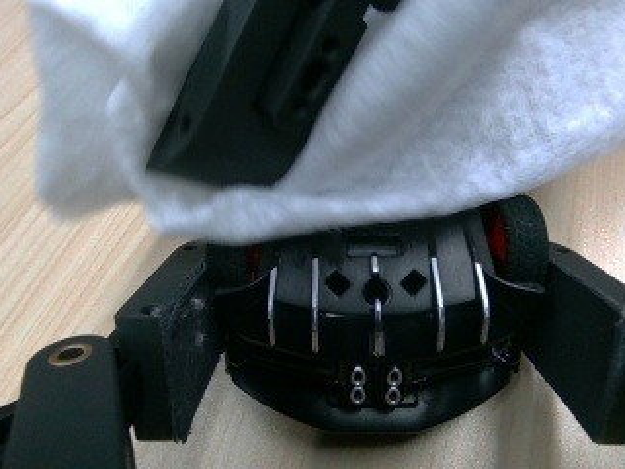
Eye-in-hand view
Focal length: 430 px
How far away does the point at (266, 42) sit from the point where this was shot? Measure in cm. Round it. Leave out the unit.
6

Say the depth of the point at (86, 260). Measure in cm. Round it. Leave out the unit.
15

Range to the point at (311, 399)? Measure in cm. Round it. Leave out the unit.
8

